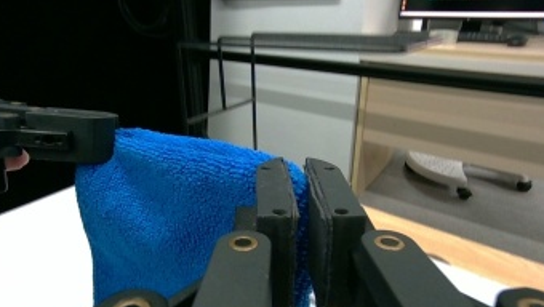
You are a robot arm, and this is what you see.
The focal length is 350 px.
The real-world distance between pixel <255, 29> and pixel <32, 55> is approximately 0.91m.
The distance between the lens and pixel <127, 16> is 1.43m.
The estimated depth of pixel <440, 120> from the camera is 1.36m.
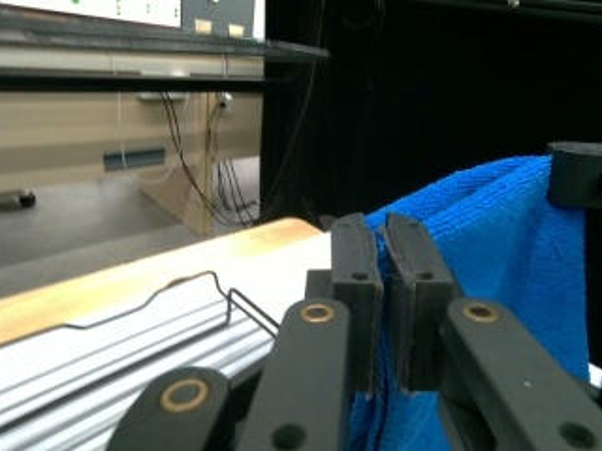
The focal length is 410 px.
The real-world distance between pixel <34, 320> and pixel <473, 342> is approximately 0.45m.
The distance between the lens and pixel <473, 342> is 0.06m.
The estimated depth of pixel <275, 139> from the camera is 1.48m.
